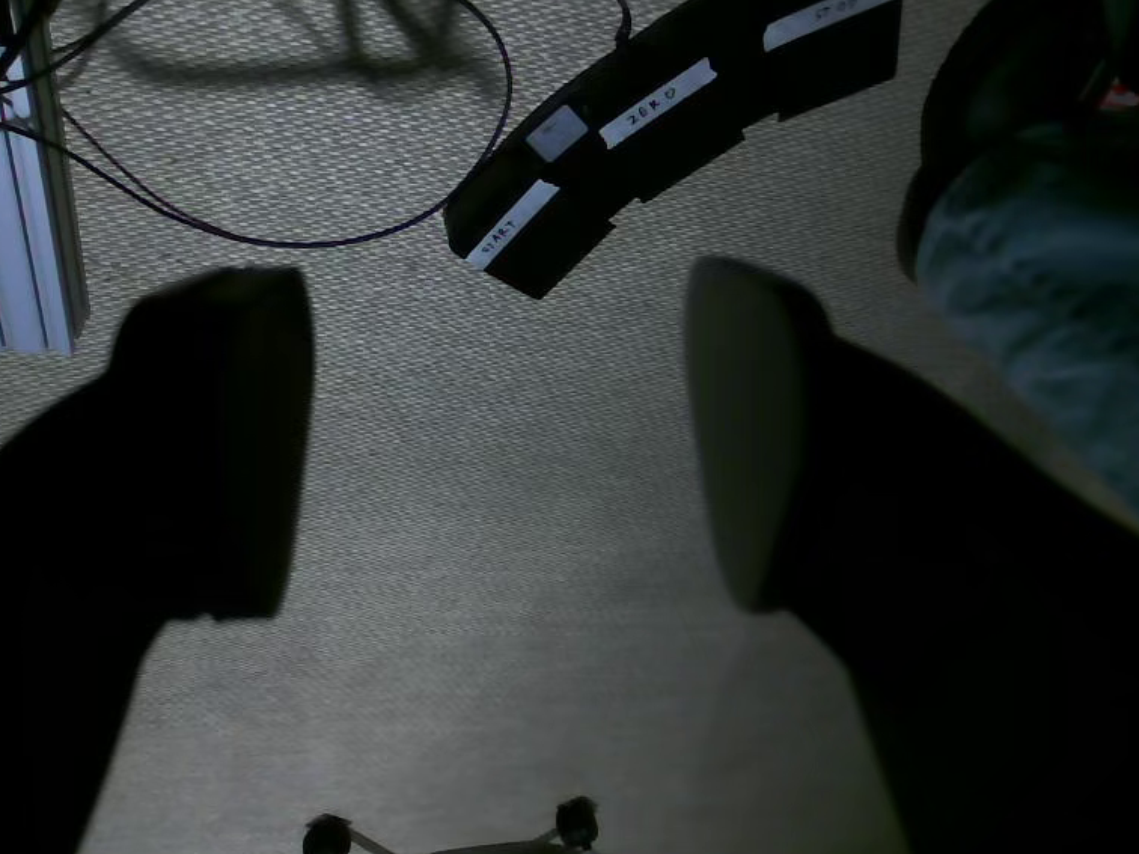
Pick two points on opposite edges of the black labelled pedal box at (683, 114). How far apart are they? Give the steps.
True size: about 12.7 cm
Opposite edges: (633, 34), (712, 159)
Apparent size = sqrt((712 - 633)^2 + (159 - 34)^2) = 148 px
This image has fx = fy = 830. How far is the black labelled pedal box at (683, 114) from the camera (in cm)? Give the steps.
Distance from the camera = focal length * true size / apparent size = 830 * 12.7 / 148 = 71.2 cm
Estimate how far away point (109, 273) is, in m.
0.78
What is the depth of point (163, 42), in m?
0.67
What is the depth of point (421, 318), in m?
0.84
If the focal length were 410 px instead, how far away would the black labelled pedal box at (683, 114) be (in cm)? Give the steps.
Distance from the camera = focal length * true size / apparent size = 410 * 12.7 / 148 = 35.2 cm
